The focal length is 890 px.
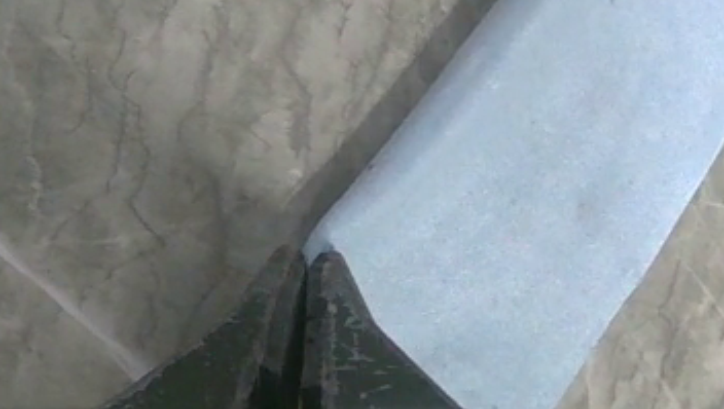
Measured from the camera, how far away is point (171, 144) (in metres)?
0.14

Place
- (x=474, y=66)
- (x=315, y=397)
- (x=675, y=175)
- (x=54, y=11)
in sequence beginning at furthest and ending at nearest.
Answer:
(x=675, y=175) > (x=474, y=66) > (x=54, y=11) > (x=315, y=397)

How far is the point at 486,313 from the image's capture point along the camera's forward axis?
0.566 feet

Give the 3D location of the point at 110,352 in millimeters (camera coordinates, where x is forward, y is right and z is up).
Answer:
(143, -40, -24)

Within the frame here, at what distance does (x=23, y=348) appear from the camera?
0.449 ft

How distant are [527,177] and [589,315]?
1.33 inches

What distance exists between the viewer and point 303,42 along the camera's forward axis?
0.492ft

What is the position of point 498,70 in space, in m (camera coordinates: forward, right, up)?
(0.164, 0.025, 0.025)

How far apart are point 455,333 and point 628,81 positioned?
62 mm

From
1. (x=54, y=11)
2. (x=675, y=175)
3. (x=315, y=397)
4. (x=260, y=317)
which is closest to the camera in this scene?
(x=315, y=397)

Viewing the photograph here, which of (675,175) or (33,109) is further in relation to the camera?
(675,175)

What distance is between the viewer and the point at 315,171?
154 millimetres

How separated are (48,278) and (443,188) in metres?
0.07

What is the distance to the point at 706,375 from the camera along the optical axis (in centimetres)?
20.1

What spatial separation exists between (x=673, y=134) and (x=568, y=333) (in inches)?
1.87

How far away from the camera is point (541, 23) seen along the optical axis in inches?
6.59

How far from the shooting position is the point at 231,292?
150mm

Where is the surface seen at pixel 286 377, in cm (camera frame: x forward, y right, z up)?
(9.7, -0.8, -1.8)

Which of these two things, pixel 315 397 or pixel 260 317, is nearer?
pixel 315 397

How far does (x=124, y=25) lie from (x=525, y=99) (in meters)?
0.07

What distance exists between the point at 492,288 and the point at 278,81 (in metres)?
0.06

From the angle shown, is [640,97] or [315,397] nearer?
[315,397]

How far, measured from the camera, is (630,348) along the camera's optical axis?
0.19m
